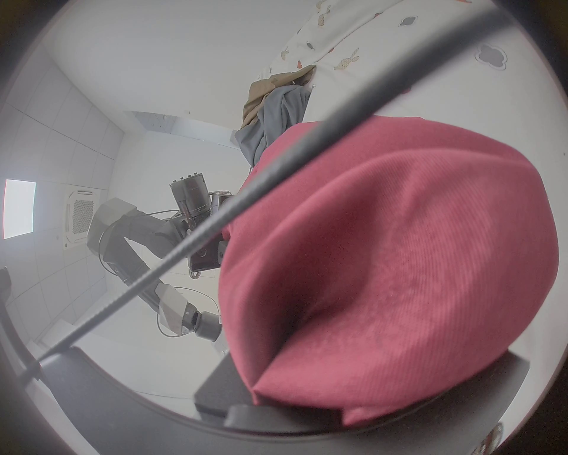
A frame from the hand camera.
Prompt: Looking at this photo, what's the depth of point [261, 143]? Reply in plain English.
Response: Roughly 0.46 meters.

Prompt: Looking at this photo, what's the depth of point [182, 142]? Reply in plain English.
Response: Roughly 2.65 meters.

Prompt: Looking at this photo, what's the depth of point [175, 184]? Reply in plain English.
Response: Roughly 0.20 meters.

Prompt: Looking at this photo, what's the depth of point [278, 129]? Reply in plain English.
Response: Roughly 0.41 meters.

Prompt: Looking at this photo, what's the depth of point [172, 141]? Reply in plain English.
Response: Roughly 2.54 meters.

Prompt: Looking at this photo, what's the depth of point [224, 148]? Reply in plain English.
Response: Roughly 3.07 meters.

